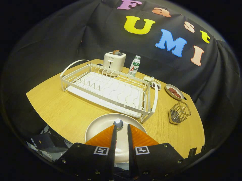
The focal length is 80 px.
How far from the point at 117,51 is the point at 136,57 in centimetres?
17.0

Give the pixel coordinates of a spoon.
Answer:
(118, 123)

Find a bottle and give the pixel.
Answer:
[135,65]

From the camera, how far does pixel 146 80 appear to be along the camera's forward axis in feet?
2.044

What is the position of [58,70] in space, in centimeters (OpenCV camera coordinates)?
(-64.0, -23.7, 64.5)

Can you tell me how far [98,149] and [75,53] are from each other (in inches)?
39.89

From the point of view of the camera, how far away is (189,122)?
0.332m

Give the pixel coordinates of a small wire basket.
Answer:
[179,113]

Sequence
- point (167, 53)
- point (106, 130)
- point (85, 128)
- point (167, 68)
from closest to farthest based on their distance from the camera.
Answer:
point (106, 130) → point (85, 128) → point (167, 53) → point (167, 68)

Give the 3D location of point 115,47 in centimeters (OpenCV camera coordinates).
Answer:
(-6.0, -54.2, 79.5)

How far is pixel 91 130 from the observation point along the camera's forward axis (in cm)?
20.7

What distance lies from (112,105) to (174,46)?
2.980ft

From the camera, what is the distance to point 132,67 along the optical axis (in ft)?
1.817

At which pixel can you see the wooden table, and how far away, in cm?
(60, 108), 25.6 cm

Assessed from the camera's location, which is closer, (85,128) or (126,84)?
(85,128)

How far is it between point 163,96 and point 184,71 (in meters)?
0.541

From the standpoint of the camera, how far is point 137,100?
0.399 m

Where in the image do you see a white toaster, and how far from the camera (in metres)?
(113, 61), 0.477 metres

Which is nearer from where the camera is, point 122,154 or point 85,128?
point 122,154

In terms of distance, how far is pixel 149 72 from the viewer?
2.810 ft

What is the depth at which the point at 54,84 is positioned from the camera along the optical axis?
1.211 feet

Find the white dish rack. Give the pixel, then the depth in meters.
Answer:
(109,88), 0.429 meters

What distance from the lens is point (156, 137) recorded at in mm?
234
